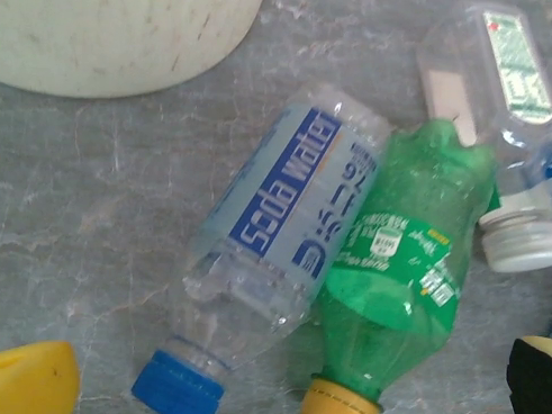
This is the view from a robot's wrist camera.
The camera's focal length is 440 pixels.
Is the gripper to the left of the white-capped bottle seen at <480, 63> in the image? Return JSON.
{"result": true}

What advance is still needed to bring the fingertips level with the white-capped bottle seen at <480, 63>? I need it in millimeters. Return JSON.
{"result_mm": 195}

